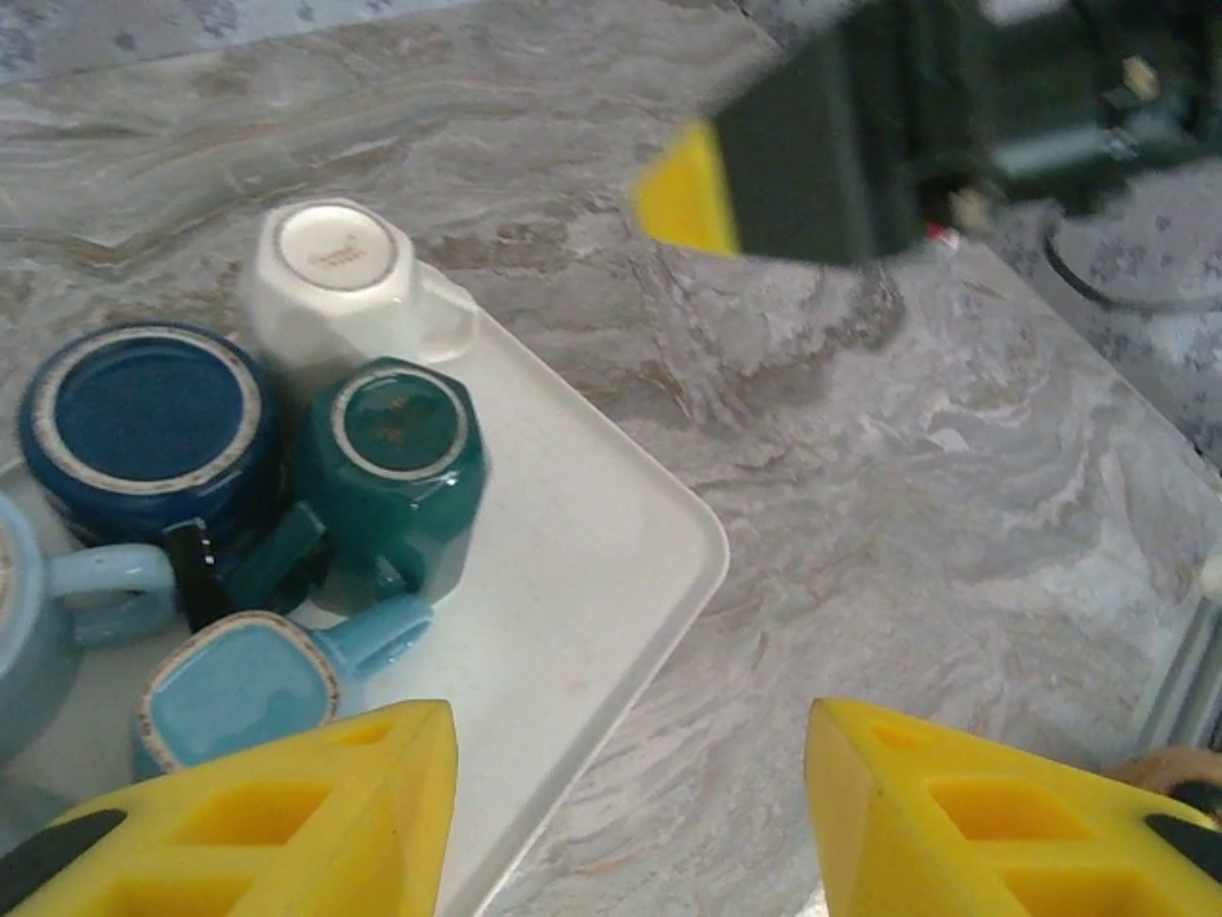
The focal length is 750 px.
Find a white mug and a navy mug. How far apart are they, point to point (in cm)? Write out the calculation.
White mug: at (337, 295), depth ≈ 28.7 cm
Navy mug: at (149, 419), depth ≈ 26.8 cm
Difference across the image ≈ 7.8 cm
Depth difference = 28.7 - 26.8 = 1.9 cm
Straight-line distance = sqrt(difference across the image^2 + depth difference^2) = sqrt(7.8^2 + 1.9^2) = 8.0 cm
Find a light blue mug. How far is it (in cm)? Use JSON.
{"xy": [256, 679], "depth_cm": 22.3}
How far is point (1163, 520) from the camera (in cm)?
57.7
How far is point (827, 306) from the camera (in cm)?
56.1
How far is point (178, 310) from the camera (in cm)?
38.5
